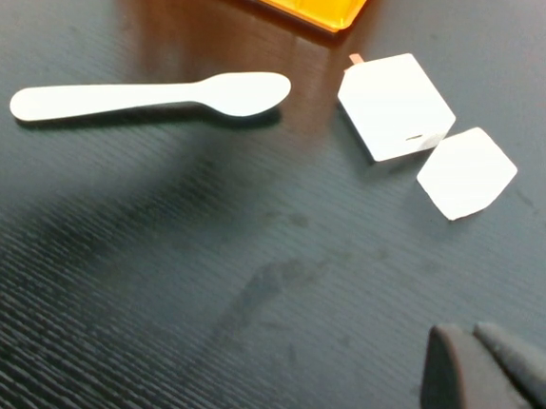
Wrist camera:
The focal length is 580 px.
The spoon handle is how far from the camera?
33.2 centimetres

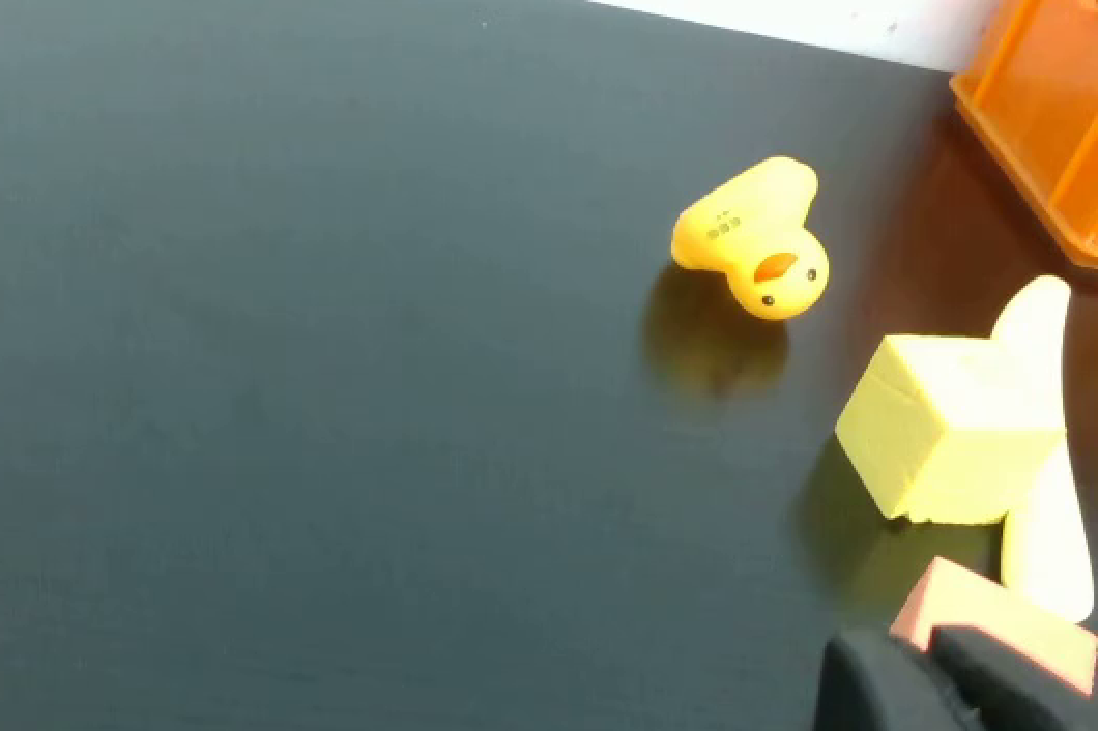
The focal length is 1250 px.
The yellow toy duck at [740, 232] is how far from the camera?
39.3 centimetres

